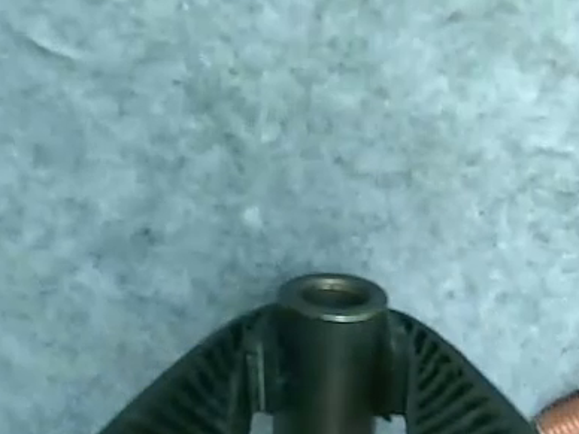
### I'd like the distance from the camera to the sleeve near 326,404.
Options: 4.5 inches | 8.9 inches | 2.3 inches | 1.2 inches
4.5 inches

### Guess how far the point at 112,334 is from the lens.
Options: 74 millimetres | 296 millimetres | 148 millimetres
148 millimetres

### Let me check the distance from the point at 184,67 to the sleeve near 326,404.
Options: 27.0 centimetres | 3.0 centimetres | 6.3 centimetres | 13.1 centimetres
6.3 centimetres

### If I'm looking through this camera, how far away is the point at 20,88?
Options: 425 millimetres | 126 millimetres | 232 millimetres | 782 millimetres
126 millimetres

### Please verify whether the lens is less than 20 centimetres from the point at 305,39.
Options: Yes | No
Yes

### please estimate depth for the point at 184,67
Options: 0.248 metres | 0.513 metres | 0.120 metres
0.120 metres

